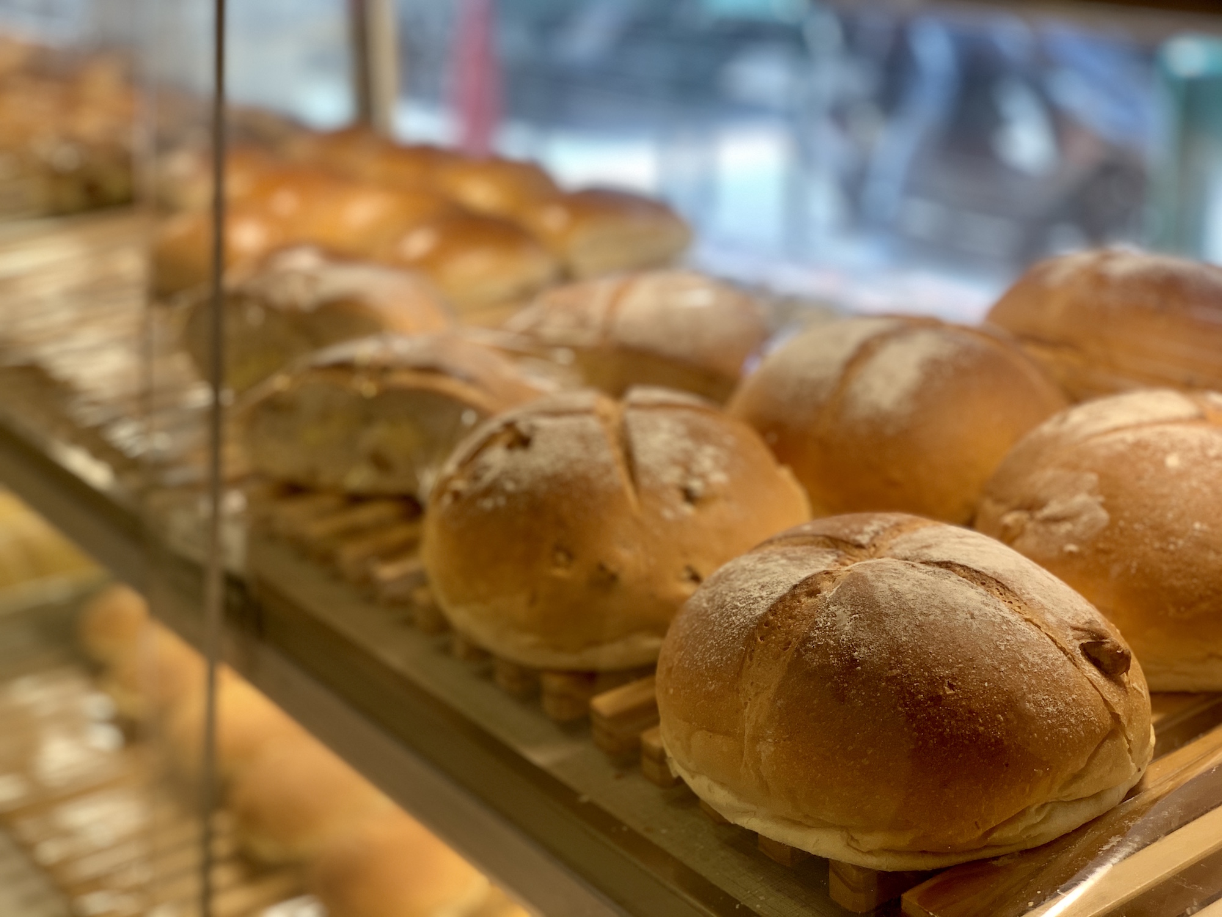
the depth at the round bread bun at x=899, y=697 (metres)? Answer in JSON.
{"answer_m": 0.552}
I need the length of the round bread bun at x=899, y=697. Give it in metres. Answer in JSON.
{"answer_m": 0.140}
